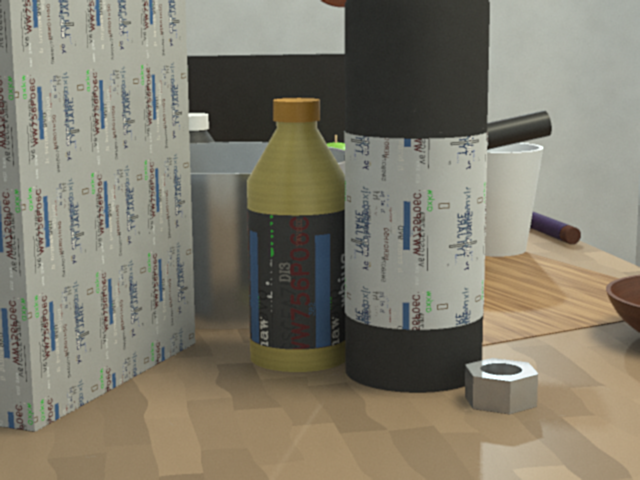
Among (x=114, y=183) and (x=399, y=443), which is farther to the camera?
(x=114, y=183)

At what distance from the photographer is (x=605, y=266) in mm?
1042

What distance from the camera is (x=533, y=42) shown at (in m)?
3.85

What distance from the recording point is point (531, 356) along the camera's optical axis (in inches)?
30.51

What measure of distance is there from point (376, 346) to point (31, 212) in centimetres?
22.2

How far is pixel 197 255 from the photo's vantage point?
831mm

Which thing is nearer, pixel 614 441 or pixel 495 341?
pixel 614 441

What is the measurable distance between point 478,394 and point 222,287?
238 millimetres

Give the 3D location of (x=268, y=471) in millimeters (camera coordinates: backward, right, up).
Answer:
(-585, -26, -118)

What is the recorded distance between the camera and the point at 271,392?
0.71 meters

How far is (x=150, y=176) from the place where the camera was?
2.417ft

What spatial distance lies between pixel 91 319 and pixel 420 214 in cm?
20.5

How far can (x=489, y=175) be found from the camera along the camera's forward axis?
1.06m

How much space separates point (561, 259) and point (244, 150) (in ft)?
1.03

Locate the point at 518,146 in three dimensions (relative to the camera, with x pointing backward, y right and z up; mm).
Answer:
(-1124, 194, 91)

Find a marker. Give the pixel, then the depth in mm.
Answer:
(555,228), 1155 mm

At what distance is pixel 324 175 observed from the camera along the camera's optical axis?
726 millimetres
